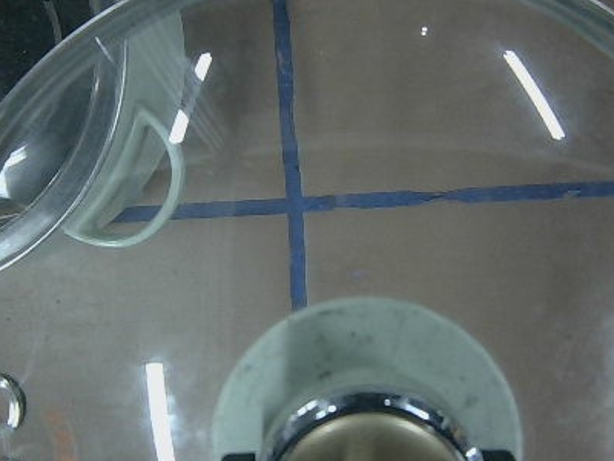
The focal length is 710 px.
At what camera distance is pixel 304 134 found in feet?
1.467

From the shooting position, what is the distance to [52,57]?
7.75 inches

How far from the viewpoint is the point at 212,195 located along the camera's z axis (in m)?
0.444

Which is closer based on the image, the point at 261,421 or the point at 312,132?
the point at 261,421

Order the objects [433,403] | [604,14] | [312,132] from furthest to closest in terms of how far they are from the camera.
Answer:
[312,132]
[604,14]
[433,403]

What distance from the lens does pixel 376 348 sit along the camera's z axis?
155mm

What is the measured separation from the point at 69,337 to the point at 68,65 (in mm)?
236

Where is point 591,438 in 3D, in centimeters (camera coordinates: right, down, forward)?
(19.6, 14.3, 48.5)

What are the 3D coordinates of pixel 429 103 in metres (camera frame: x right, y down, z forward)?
(0.063, -0.065, 0.363)

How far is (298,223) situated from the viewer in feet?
1.528

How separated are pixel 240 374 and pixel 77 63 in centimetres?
10.1

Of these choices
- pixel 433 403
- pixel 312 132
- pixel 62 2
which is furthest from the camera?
pixel 312 132

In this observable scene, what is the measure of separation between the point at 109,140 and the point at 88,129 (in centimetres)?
1.3

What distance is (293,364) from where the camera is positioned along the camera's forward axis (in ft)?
0.509

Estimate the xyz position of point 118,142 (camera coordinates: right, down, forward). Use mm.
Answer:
(-90, -43, 343)

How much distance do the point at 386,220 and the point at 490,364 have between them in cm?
30.2

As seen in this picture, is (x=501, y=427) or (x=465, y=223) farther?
(x=465, y=223)

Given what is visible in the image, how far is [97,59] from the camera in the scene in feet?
0.661

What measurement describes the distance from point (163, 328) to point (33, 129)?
0.234m

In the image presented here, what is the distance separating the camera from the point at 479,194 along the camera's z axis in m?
0.451

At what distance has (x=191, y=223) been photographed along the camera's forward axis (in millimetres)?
481

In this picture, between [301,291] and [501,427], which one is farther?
[301,291]

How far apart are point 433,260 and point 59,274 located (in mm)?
229
